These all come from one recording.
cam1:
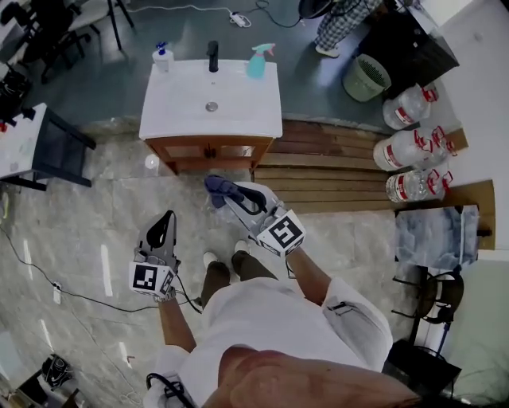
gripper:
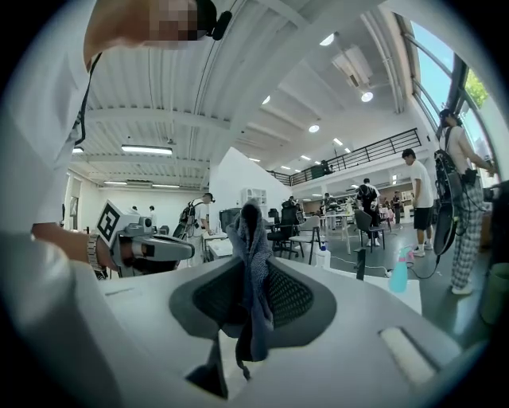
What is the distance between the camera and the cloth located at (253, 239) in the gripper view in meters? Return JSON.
{"estimate_m": 0.1}
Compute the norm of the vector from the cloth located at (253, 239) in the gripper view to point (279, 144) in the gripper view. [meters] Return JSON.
{"estimate_m": 9.4}
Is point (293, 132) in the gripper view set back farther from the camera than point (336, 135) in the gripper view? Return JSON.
{"estimate": true}
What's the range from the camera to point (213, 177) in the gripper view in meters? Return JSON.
{"estimate_m": 3.4}
